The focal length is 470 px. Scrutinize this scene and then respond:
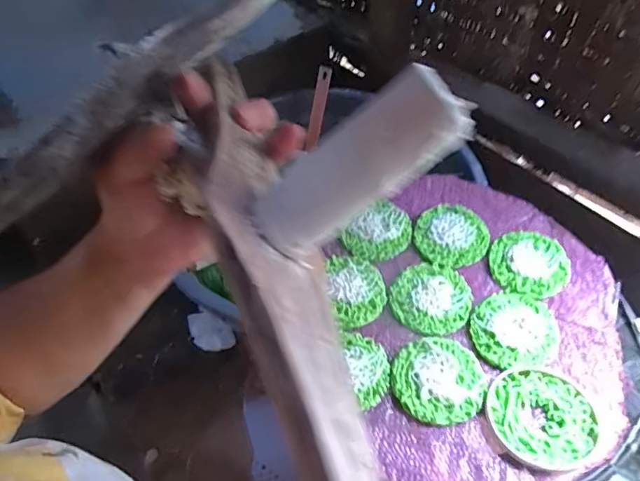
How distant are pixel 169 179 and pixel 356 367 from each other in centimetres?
25.5

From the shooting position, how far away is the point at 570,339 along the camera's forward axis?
445 millimetres

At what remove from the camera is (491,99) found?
0.798 meters

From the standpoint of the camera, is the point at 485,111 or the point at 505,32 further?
the point at 485,111

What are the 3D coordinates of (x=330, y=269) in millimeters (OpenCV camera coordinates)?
(11, 30, 493)

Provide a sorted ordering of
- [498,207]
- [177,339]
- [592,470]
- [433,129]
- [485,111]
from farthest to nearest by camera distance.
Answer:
1. [485,111]
2. [177,339]
3. [498,207]
4. [592,470]
5. [433,129]

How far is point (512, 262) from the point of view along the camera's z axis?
494 mm

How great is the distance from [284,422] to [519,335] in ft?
1.164

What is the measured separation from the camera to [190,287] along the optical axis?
50.4cm

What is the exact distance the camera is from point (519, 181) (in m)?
0.790

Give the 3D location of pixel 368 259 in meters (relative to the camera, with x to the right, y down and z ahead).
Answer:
(0.052, 0.021, 0.503)

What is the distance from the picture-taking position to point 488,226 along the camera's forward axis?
532 mm

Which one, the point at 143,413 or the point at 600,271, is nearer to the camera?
the point at 600,271

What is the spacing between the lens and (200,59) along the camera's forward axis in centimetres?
24.8

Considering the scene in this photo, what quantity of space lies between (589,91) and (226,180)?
674 millimetres

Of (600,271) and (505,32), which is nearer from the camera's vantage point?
(600,271)

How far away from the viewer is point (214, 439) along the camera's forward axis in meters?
0.579

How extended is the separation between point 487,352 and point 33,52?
0.853m

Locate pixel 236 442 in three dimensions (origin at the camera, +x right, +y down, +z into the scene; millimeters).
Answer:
(-101, 244, 571)

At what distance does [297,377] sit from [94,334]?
22.3 centimetres

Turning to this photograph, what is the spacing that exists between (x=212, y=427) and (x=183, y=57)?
482 mm

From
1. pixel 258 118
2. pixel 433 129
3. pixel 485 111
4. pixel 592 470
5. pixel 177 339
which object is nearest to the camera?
pixel 433 129

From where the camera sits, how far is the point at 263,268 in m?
0.173
